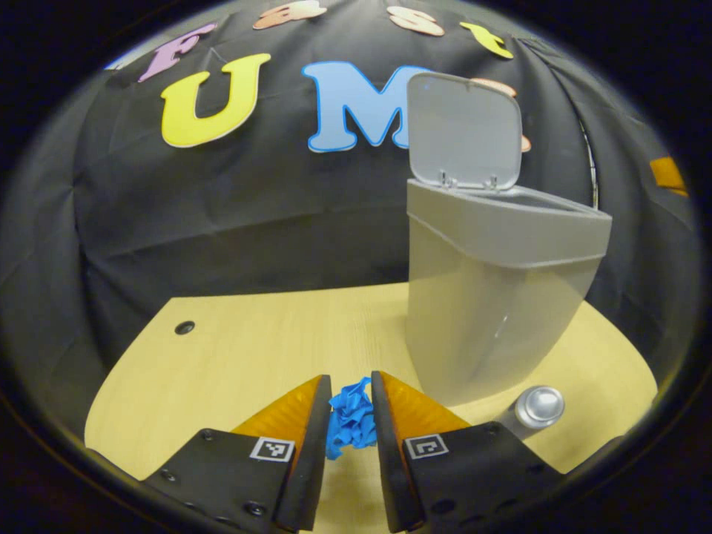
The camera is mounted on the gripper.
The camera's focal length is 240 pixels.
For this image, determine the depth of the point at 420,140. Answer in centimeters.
27.4 centimeters
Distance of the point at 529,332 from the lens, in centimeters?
18.8 centimeters
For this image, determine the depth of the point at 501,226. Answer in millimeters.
145 millimeters
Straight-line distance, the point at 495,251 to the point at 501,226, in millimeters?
21 millimeters
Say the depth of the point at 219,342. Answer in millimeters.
389 millimeters
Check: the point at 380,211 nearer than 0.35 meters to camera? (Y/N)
N
